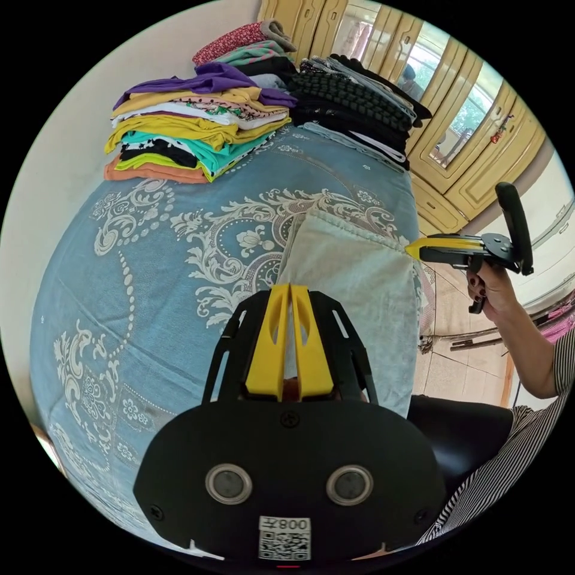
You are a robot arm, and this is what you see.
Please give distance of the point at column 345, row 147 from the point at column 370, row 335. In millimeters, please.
699 mm
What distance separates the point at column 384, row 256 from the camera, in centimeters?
33.3 cm
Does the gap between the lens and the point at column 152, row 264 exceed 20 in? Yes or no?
No
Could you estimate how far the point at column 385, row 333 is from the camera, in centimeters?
28.2 cm
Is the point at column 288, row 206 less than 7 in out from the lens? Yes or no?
No
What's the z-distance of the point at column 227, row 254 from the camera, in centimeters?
29.4 cm
